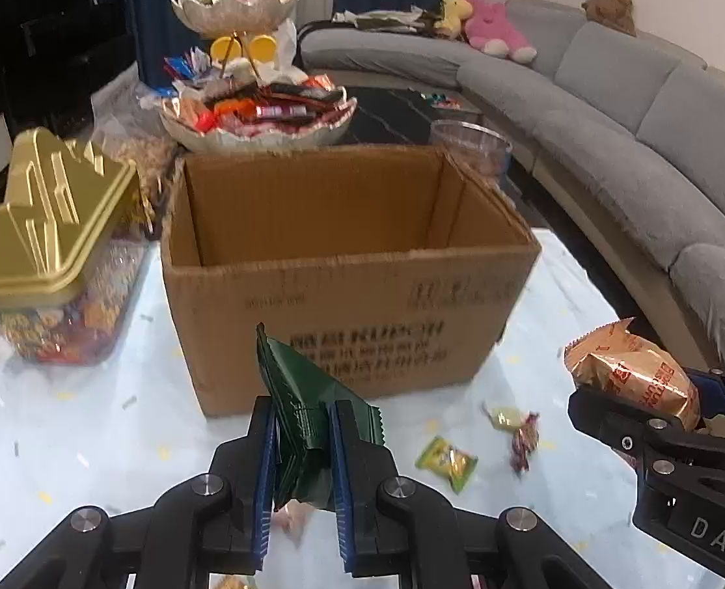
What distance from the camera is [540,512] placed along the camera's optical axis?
26.1 centimetres

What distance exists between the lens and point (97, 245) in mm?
281

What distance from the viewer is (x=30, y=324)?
25.0cm

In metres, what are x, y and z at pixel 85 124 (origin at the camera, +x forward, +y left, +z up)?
(1.720, 1.524, 1.000)

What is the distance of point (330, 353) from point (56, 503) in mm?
242

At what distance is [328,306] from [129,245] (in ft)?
0.87

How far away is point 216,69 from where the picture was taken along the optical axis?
786 mm

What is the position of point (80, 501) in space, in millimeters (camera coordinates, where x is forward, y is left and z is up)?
(212, 203, -155)

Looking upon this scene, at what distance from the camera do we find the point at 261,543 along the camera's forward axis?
0.06m

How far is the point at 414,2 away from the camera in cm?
214.6

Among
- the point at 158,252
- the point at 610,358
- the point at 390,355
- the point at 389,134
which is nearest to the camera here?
the point at 610,358

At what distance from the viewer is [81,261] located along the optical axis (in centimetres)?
25.6

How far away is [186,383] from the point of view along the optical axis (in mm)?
305

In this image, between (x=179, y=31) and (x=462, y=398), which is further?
(x=179, y=31)

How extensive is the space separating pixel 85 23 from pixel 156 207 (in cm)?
182.7

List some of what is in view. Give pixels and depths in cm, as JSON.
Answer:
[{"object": "yellow-green sweet", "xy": [447, 463], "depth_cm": 27.4}]

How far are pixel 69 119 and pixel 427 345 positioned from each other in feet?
7.71

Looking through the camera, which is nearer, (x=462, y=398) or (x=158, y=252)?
(x=462, y=398)
